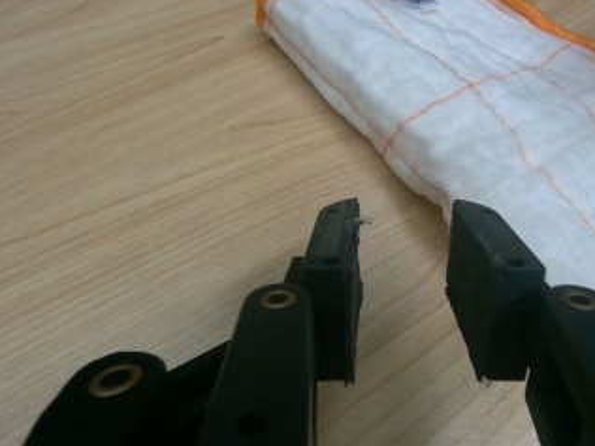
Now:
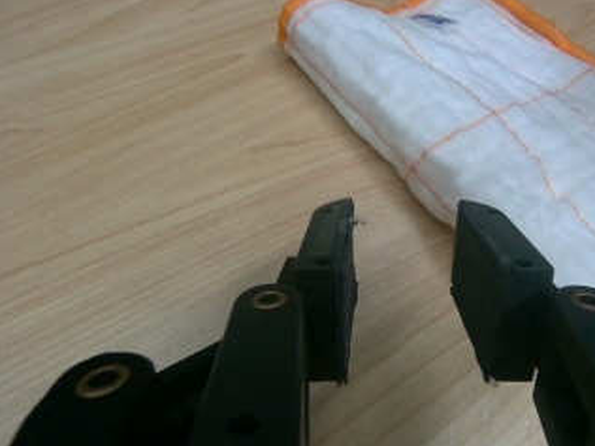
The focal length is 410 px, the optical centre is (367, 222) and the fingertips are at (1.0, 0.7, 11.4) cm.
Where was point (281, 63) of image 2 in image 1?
[261, 44]
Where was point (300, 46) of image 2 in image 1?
[278, 24]
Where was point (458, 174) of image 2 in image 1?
[433, 145]
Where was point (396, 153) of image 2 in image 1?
[373, 128]
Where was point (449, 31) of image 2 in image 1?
[427, 10]
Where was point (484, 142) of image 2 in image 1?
[460, 113]
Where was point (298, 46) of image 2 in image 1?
[276, 24]
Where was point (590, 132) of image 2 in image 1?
[567, 104]
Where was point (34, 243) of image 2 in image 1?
[13, 222]
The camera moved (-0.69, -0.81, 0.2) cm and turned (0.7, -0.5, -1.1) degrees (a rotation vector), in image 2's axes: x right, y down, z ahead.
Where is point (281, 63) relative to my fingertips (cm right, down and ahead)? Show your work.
In image 1: (261, 44)
Lens distortion: small
With the camera's turn undone = (261, 44) rotated by (-0.7, 0.5, 1.1) degrees = (269, 48)
Disparity in y = 48 - 63 = -15 px
Pixels from centre = 48 - 222 = -174 px
Depth = (focal length × move down - pixels from centre × move ahead) / disparity = (410 × (-0.81) - (-174) × 0.2) / (-15) = (-332.1 - (-34.8)) / (-15) = -297.3 / (-15) = 19.8 cm
Right of the camera = (x - centre x) × depth / focal length = (281 - 367) × 19.8 / 410 = -4.2 cm
Down from the camera = (y - centre y) × depth / focal length = (63 - 222) × 19.8 / 410 = -7.7 cm
Offset = (right, down, depth) - fingertips = (-4.2, -7.7, 19.8) - (1.0, 0.7, 11.4) = (-5.2, -8.4, 8.4) cm
Would the fingertips close on that exact spot? no
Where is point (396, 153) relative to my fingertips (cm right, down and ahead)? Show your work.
In image 1: (373, 128)
Lens distortion: small
With the camera's turn undone = (373, 128) rotated by (-0.7, 0.5, 1.1) degrees = (378, 133)
Disparity in y = 133 - 153 = -20 px
Pixels from centre = 133 - 222 = -89 px
Depth = (focal length × move down - pixels from centre × move ahead) / disparity = (410 × (-0.81) - (-89) × 0.2) / (-20) = (-332.1 - (-17.8)) / (-20) = -314.3 / (-20) = 15.7 cm
Right of the camera = (x - centre x) × depth / focal length = (396 - 367) × 15.7 / 410 = 1.1 cm
Down from the camera = (y - centre y) × depth / focal length = (153 - 222) × 15.7 / 410 = -2.6 cm
Offset = (right, down, depth) - fingertips = (1.1, -2.6, 15.7) - (1.0, 0.7, 11.4) = (0.1, -3.3, 4.3) cm
Would the fingertips close on that exact spot? no
